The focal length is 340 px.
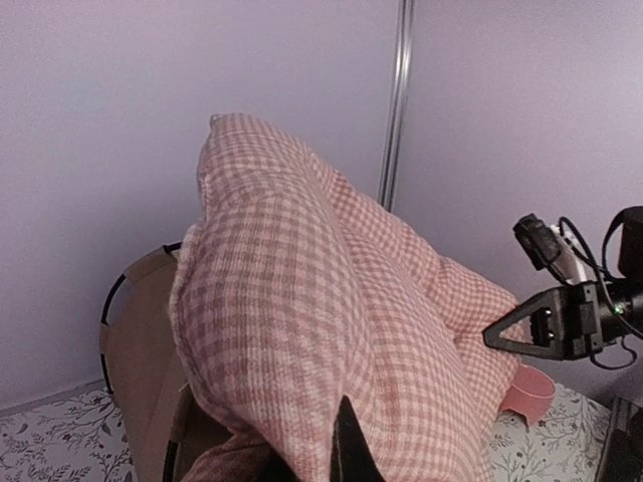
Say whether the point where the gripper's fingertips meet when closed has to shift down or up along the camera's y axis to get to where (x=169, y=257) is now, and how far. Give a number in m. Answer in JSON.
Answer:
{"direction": "up", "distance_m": 0.033}

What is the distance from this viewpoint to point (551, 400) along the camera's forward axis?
1.538 ft

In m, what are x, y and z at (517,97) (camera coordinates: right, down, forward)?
(0.415, -0.289, 0.592)

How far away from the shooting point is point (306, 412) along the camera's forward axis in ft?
0.229

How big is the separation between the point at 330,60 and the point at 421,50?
0.865ft

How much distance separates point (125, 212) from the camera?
47.7 centimetres

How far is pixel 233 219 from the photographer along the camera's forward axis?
125mm

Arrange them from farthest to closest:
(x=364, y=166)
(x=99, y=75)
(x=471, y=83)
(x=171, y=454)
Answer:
(x=364, y=166) > (x=471, y=83) > (x=99, y=75) > (x=171, y=454)

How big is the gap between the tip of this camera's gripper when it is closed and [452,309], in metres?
0.229

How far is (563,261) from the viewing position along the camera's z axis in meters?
0.270

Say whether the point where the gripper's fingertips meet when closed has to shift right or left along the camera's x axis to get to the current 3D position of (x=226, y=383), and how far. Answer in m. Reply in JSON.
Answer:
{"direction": "left", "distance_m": 0.023}

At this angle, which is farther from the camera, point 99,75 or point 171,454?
point 99,75

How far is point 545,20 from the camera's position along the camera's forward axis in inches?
19.48

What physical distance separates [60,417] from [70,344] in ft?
0.425

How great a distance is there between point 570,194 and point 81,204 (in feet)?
2.826

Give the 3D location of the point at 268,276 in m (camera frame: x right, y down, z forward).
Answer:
(-0.015, 0.012, 0.101)

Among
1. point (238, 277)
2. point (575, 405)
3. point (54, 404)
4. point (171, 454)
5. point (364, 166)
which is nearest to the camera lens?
point (238, 277)

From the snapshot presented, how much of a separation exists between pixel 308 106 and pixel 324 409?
2.138 ft

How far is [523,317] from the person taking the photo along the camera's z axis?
0.269 metres

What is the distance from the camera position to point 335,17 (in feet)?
2.004

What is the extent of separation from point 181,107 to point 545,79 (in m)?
0.683

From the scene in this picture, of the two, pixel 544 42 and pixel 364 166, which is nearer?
pixel 544 42

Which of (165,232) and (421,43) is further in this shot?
(421,43)

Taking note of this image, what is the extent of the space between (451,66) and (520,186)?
31.5cm

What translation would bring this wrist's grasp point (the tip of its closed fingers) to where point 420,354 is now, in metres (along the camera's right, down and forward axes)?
(0.039, -0.006, 0.030)

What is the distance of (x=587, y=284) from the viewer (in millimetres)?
230

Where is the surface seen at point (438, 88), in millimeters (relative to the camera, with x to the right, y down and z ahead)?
(285, -350, 729)
